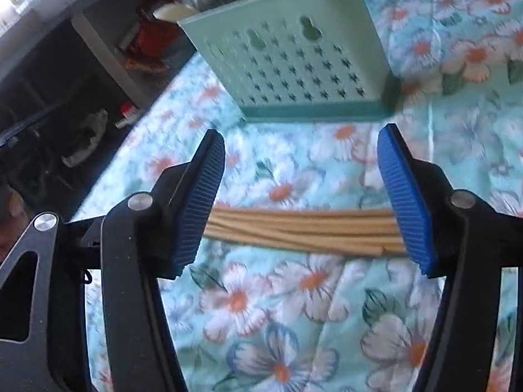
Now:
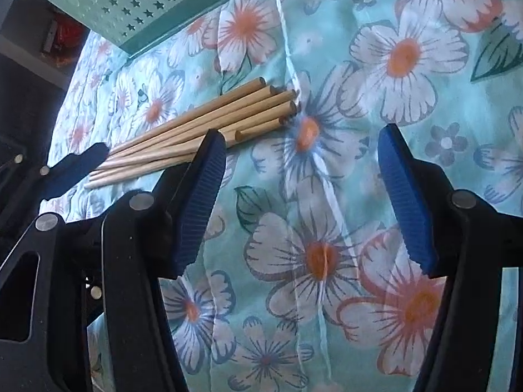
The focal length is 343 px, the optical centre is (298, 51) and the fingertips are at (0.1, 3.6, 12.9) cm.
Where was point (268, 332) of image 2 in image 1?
out of view
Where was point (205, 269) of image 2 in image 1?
[317, 345]
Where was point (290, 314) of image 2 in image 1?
[383, 389]
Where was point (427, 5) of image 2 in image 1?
out of view
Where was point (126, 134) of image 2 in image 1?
[238, 199]
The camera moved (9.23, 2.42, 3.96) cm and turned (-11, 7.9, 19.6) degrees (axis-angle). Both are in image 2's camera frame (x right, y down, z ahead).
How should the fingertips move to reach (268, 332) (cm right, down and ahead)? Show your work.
Match in image 1: out of view, so can't triangulate
Depth ~ 11.9 cm
Right of the camera ~ -1.4 cm
Down from the camera ~ 13.1 cm
From the fingertips = (right, down, depth) - fingertips = (-1.4, 13.1, 11.9) - (0.1, 3.6, 12.9) = (-1.5, 9.5, -1.0) cm
If I closed now, would that point be between the fingertips? no
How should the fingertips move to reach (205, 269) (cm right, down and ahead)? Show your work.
Match in image 1: (317, 345)
Lens distortion: too large to triangulate
Depth ~ 15.1 cm
Right of the camera ~ -5.0 cm
Down from the camera ~ 11.6 cm
From the fingertips = (right, down, depth) - fingertips = (-5.0, 11.6, 15.1) - (0.1, 3.6, 12.9) = (-5.1, 8.0, 2.2) cm
If I closed now, would that point be between the fingertips? no
